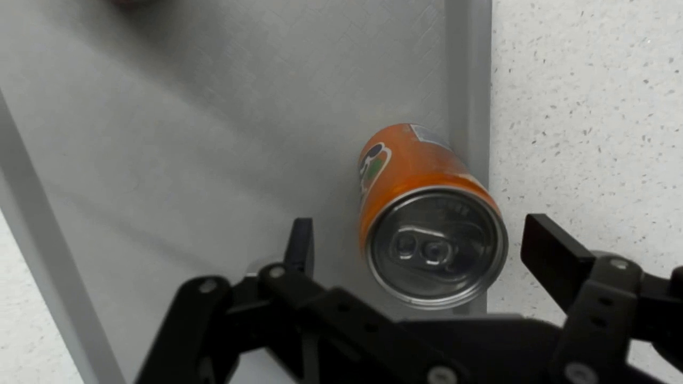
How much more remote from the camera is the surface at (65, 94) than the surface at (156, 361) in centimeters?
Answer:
Roughly 15.6 cm.
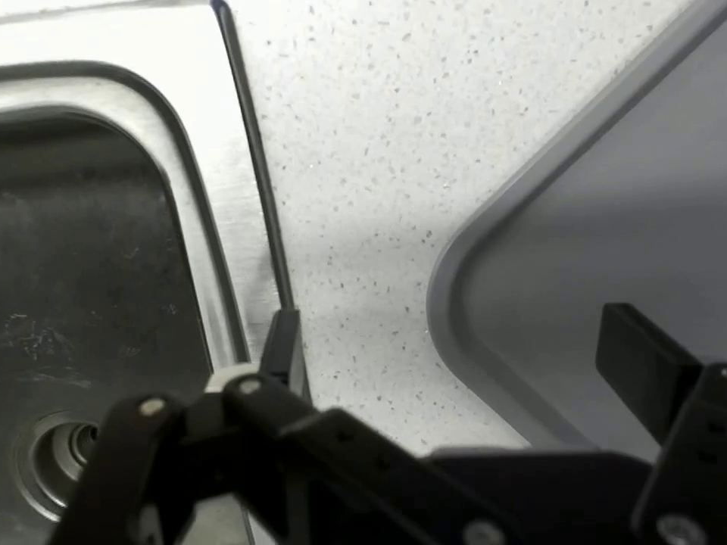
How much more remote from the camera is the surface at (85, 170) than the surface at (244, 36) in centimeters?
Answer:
Roughly 13.4 cm.
